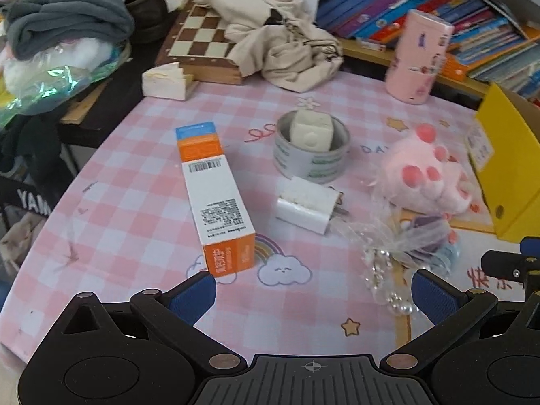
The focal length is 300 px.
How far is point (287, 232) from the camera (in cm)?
28.5
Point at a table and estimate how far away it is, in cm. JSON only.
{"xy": [123, 212], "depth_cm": 26.2}
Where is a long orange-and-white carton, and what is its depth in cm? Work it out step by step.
Position in the image: (214, 200)
Opposite edges: (190, 205), (239, 192)
Size in the image = sqrt((239 - 190)**2 + (205 - 192)**2) = 51 px
Real size ~ 4.0 cm
Distance from the camera = focal length * real size / size in the image = 300 * 4.0 / 51 = 23.5 cm
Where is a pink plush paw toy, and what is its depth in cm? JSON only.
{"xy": [425, 177], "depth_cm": 28.5}
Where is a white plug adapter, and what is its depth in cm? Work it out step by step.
Position in the image: (308, 206)
Opposite edges: (277, 193), (332, 214)
Size in the image = sqrt((332 - 277)**2 + (214 - 193)**2) = 59 px
Real size ~ 5.4 cm
Distance from the camera = focal length * real size / size in the image = 300 * 5.4 / 59 = 27.5 cm
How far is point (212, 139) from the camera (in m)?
0.28
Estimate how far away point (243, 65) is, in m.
0.40
